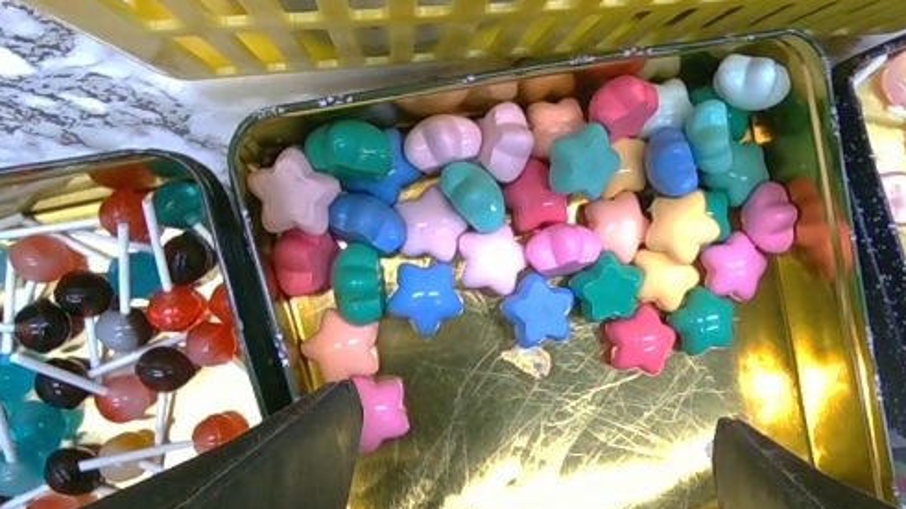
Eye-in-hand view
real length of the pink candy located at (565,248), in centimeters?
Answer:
2.4 cm
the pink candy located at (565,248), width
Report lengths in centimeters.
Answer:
1.5 cm
